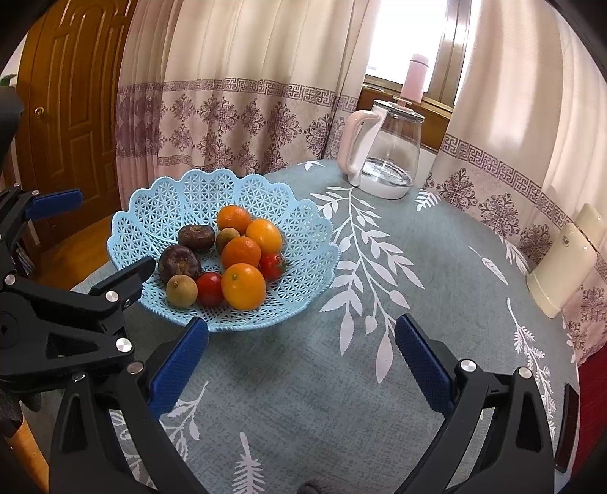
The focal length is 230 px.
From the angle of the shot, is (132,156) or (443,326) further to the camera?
(132,156)

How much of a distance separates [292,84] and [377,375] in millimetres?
730

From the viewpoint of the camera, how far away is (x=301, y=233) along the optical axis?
26.2cm

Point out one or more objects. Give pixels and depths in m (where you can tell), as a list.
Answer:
- cream flask (561, 266)
- light blue lattice basket (160, 205): 0.222 m

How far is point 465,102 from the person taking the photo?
14.56 inches

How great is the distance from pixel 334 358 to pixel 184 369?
13.4cm

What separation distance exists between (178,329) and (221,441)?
0.320ft

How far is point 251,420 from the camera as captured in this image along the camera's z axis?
0.13 metres

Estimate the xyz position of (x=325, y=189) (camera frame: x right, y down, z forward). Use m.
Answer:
(0.043, -0.109, 0.405)

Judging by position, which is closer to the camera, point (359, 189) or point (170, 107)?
point (359, 189)

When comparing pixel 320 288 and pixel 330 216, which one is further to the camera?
pixel 330 216

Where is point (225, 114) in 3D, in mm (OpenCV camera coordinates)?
(-263, -465, 675)

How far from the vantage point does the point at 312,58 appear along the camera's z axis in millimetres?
502

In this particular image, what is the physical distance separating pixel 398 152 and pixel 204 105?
0.81 metres

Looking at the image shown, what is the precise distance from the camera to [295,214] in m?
0.27

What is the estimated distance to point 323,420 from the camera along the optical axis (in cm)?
13.6

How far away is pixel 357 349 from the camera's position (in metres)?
0.19

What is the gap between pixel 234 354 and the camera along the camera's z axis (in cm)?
16.5
